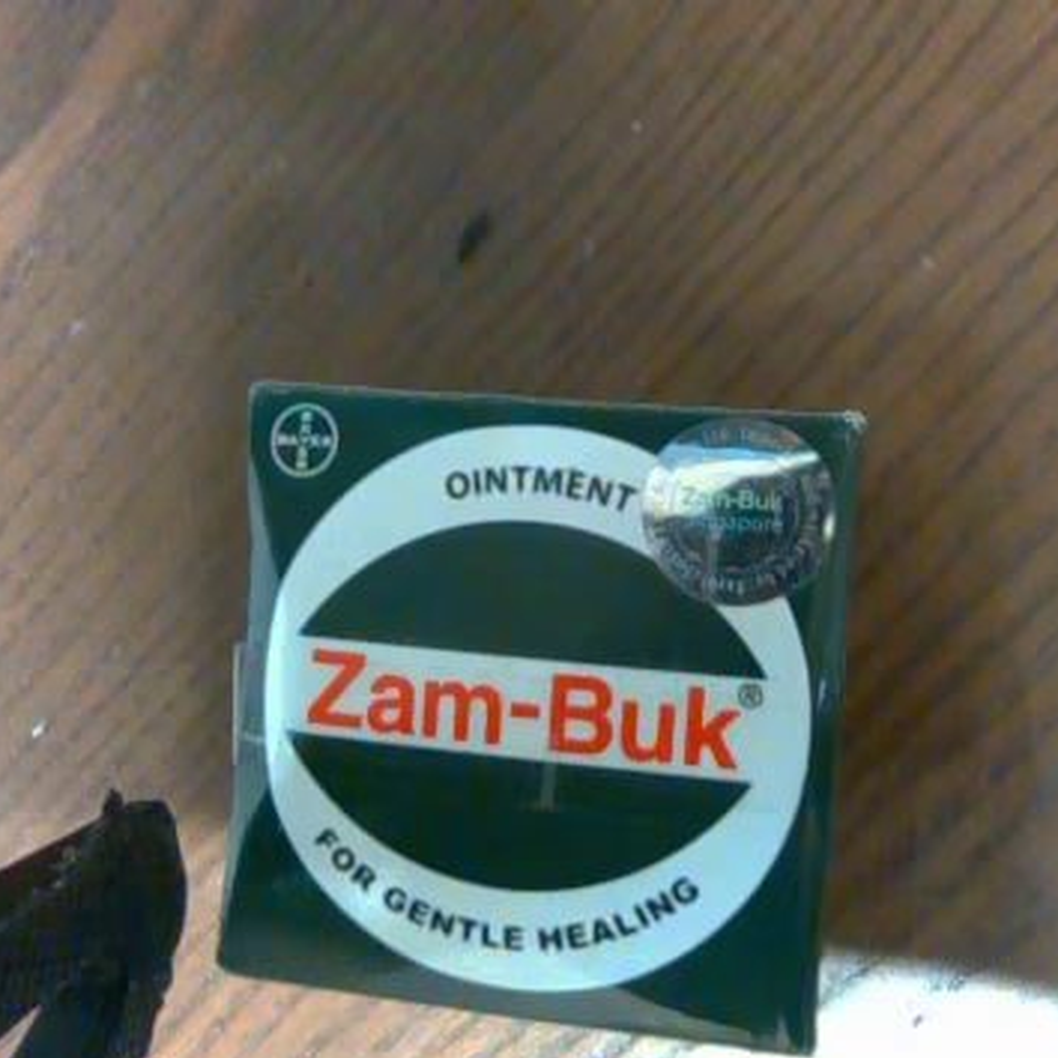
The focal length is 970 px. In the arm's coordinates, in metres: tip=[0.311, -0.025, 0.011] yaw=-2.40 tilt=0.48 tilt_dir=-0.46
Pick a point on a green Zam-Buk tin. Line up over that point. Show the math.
Green Zam-Buk tin: pixel (539, 685)
Spot straight below the gripper: (643, 889)
Offset right in the image: about -0.009 m
Offset up in the image: about 0.020 m
Image right, in the arm's axes = (cos(yaw), sin(yaw)) = (cos(-2.40), sin(-2.40)) = (-0.737, -0.675)
Image up, in the arm's axes = (-sin(yaw), cos(yaw)) = (0.675, -0.737)
Move = offset right * image right + offset up * image up = -0.009 * (-0.737, -0.675) + 0.020 * (0.675, -0.737) = (0.020, -0.009) m
Target = tip + move = (0.311, -0.025) + (0.020, -0.009) = (0.331, -0.034) m
Length of the move = sqrt(0.020^2 + (-0.009)^2) = 0.022 m
Lined up already (within 0.02 m)? 0.022 >= 0.02, so no
